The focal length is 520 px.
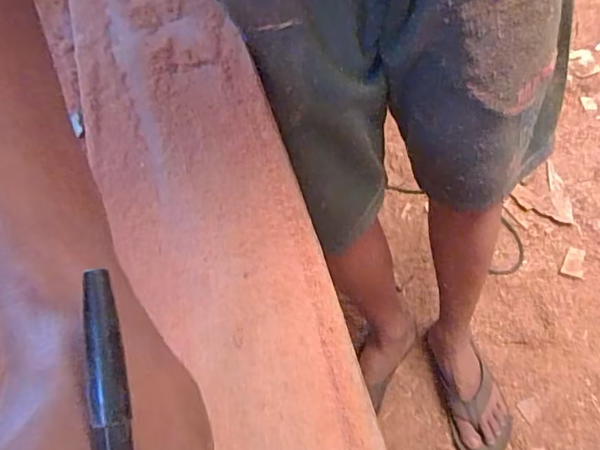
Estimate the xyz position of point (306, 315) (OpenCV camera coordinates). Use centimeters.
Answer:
(0.5, 5.1, 28.7)

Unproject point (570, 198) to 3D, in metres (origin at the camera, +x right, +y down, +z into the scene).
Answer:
(0.645, -0.064, 1.160)

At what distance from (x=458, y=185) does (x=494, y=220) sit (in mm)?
142

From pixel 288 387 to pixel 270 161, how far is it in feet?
0.499

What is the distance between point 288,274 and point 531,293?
34.25 inches

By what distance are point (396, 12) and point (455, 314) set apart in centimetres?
45.6

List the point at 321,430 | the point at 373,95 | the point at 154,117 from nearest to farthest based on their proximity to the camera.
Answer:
the point at 321,430
the point at 154,117
the point at 373,95

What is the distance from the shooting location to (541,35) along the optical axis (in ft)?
1.558

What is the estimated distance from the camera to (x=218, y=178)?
0.351 m

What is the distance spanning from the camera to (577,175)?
1224 millimetres

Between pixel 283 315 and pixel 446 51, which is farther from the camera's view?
pixel 446 51

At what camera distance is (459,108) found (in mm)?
512

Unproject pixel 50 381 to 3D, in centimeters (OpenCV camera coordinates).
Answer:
(-6.8, 4.5, 15.4)

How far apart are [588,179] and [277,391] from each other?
1.208 meters

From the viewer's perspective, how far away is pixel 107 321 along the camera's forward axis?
0.462 ft

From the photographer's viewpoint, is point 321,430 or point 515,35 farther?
point 515,35

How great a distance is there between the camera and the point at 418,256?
111.2 cm

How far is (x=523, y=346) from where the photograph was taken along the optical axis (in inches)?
37.69

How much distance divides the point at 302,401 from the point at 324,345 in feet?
0.104

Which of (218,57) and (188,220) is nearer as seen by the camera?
(188,220)

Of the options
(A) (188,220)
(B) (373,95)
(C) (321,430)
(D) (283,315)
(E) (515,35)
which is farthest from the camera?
(B) (373,95)

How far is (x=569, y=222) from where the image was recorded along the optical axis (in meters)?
1.113

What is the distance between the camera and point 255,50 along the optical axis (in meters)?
0.420
